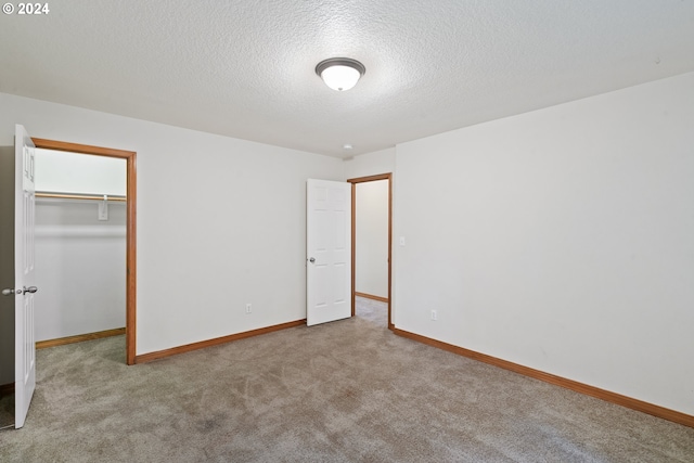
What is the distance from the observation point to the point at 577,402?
8.34ft

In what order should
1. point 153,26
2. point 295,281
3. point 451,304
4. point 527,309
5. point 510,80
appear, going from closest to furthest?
point 153,26 < point 510,80 < point 527,309 < point 451,304 < point 295,281

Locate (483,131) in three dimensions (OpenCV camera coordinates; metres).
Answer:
(1.40, -1.03, 3.35)

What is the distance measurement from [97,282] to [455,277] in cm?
434

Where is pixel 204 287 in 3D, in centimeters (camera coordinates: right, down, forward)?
(-163, 65, 371)

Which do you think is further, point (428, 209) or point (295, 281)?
point (295, 281)

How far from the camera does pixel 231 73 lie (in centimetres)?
228

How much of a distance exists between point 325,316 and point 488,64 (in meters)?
3.65

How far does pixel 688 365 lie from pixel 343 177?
4.18 m

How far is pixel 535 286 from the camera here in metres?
2.99

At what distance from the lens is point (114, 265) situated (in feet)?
13.6

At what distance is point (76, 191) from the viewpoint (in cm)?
391

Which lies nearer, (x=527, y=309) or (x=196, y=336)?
(x=527, y=309)

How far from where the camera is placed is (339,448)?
6.58ft

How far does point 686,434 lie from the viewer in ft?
7.04

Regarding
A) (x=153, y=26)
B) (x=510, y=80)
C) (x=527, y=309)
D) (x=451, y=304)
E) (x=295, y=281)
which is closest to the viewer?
(x=153, y=26)

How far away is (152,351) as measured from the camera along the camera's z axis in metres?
3.35

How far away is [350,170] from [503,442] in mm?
3865

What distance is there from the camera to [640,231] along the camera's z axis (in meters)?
2.44

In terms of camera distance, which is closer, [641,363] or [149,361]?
[641,363]

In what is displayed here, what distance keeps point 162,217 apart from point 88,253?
1413mm

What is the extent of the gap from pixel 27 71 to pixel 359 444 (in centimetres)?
336

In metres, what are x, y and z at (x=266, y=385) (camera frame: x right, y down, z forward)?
(-0.70, 1.33, 2.80)
